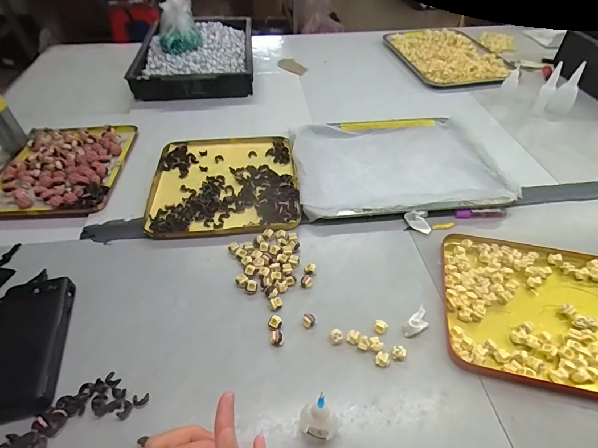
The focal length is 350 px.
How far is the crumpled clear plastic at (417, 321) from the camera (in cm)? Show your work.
Opposite edges: (425, 312), (403, 335)
Actual size ≈ 3.9 cm
Size in the image = √((425 − 403)² + (335 − 312)²) = 32 px
Depth = focal length × actual size ÷ size in the image = 350 × 3.9 ÷ 32 = 42.7 cm
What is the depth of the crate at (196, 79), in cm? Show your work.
Opposite edges: (124, 76), (253, 71)
Actual size ≈ 32.4 cm
Size in the image = √((253 − 124)² + (76 − 71)²) = 129 px
Depth = focal length × actual size ÷ size in the image = 350 × 32.4 ÷ 129 = 87.9 cm
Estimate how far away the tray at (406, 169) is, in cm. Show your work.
Opposite edges: (300, 201), (517, 184)
Actual size ≈ 39.1 cm
Size in the image = √((517 − 300)² + (201 − 184)²) = 218 px
Depth = focal length × actual size ÷ size in the image = 350 × 39.1 ÷ 218 = 62.8 cm
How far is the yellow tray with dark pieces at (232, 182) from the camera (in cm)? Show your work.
Opposite edges: (148, 195), (298, 185)
Actual size ≈ 25.8 cm
Size in the image = √((298 − 148)² + (195 − 185)²) = 150 px
Depth = focal length × actual size ÷ size in the image = 350 × 25.8 ÷ 150 = 60.2 cm
